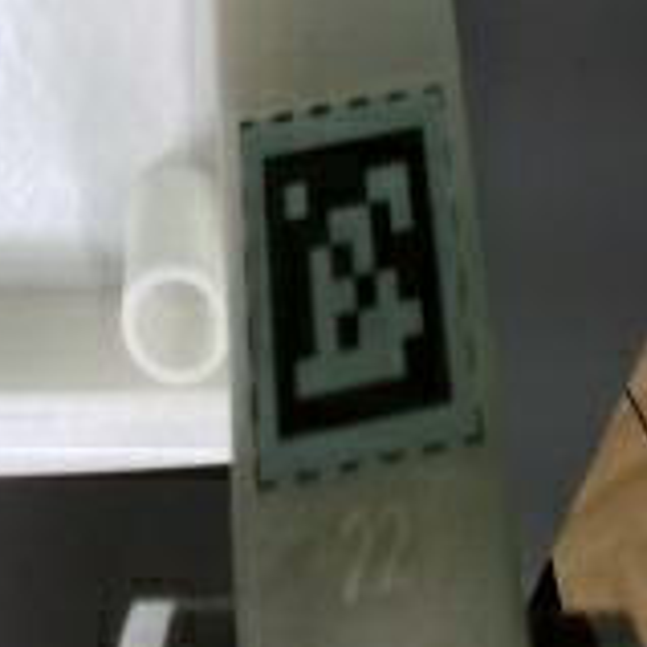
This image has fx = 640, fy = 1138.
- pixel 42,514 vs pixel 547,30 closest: pixel 547,30
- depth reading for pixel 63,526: 29.8 cm
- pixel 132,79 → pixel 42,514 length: 15.2 cm
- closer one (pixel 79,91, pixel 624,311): pixel 79,91
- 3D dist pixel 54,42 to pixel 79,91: 1.1 cm
